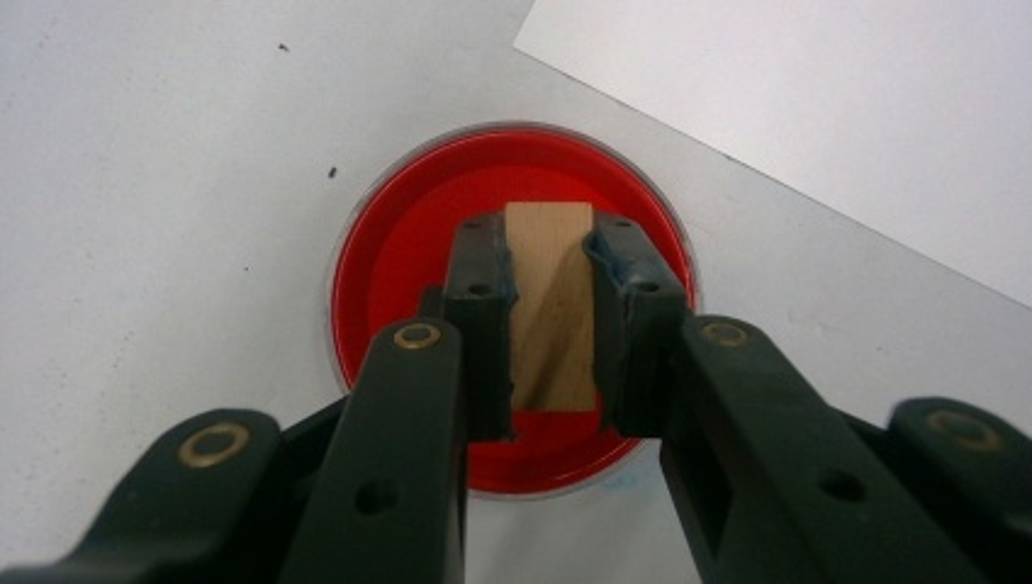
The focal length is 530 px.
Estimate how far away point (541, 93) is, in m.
0.124
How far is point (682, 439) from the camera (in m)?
0.081
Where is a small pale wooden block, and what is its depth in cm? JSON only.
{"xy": [553, 302], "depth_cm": 10.0}
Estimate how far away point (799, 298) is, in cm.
12.2
